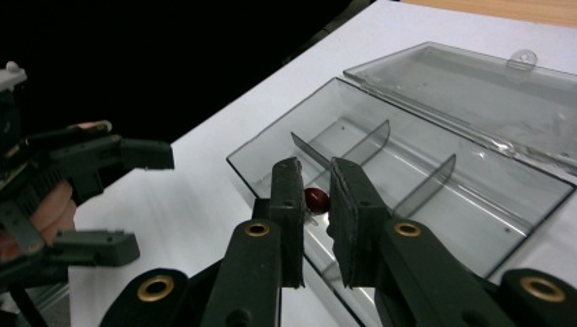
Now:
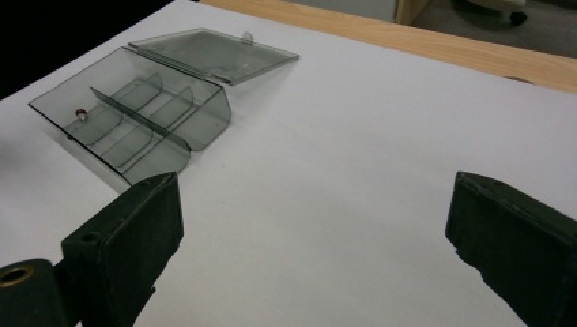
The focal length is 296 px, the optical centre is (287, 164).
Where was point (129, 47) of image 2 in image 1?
[347, 78]
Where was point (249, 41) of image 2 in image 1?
[527, 65]
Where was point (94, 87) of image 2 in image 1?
[295, 133]
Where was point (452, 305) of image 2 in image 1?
out of view
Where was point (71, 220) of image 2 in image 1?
out of view
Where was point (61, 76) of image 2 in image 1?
[247, 105]
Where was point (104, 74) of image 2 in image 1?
[308, 115]
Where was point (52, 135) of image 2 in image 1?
[241, 192]
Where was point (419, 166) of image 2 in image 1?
out of view
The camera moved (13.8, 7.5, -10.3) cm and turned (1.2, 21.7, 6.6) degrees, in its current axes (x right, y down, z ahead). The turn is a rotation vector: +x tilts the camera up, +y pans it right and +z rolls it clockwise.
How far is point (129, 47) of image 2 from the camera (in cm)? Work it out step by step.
Match in image 1: (347, 78)
Lens distortion: small
With the camera's turn undone = (347, 78) rotated by (-1.2, -21.7, -6.6) degrees = (224, 85)
Shift in x = 224 - 129 = 95 px
Pixels from centre = 224 - 287 = -63 px
Depth = (focal length * move right - pixels from centre * move ahead) / shift = (296 * 13.8 - (-63) * (-10.3)) / 95 = (4084.8 - 648.9) / 95 = 3435.9 / 95 = 36.2 cm
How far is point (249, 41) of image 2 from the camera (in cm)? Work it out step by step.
Match in image 1: (527, 65)
Lens distortion: small
With the camera's turn undone = (527, 65) rotated by (-1.2, -21.7, -6.6) degrees = (369, 73)
Shift in x = 369 - 249 = 120 px
Pixels from centre = 369 - 287 = 82 px
Depth = (focal length * move right - pixels from centre * move ahead) / shift = (296 * 13.8 - 82 * (-10.3)) / 120 = (4084.8 - (-844.6)) / 120 = 4929.4 / 120 = 41.1 cm
